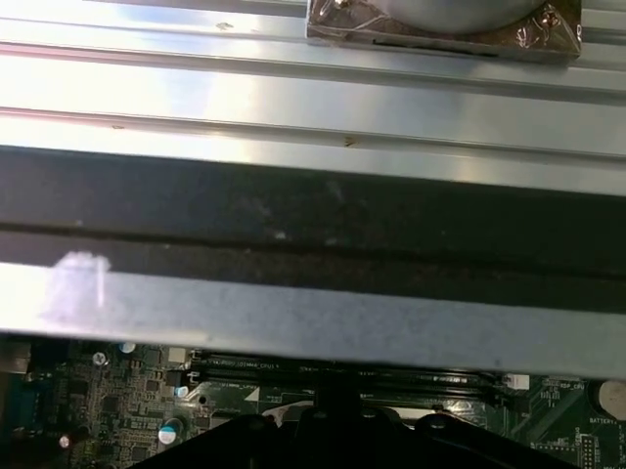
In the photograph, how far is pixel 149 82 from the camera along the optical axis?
8.88 inches

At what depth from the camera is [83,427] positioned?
0.579 ft

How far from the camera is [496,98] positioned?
228mm

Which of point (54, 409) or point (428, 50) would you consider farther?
point (428, 50)

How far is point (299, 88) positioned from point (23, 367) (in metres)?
0.19

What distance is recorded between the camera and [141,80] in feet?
0.74

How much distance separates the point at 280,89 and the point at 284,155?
0.130 ft

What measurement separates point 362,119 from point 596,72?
0.14 metres

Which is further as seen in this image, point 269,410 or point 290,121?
point 290,121

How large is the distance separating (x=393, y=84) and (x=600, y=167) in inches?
5.13

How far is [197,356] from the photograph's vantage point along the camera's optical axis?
173 millimetres

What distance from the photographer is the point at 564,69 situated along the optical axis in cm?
22.9

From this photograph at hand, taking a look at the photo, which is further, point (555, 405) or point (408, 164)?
point (408, 164)

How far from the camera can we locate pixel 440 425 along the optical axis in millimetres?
103

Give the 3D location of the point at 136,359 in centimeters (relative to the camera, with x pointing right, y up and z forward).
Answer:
(-8.2, -5.7, 18.1)

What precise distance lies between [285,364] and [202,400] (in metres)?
0.04

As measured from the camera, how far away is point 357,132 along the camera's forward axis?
0.23 m

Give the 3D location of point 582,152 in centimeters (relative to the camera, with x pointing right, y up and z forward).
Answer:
(15.8, 5.0, 22.3)

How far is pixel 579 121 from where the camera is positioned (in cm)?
22.7

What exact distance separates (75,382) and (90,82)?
0.17 metres

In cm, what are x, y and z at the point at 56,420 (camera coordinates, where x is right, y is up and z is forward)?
(-11.7, -8.4, 17.7)
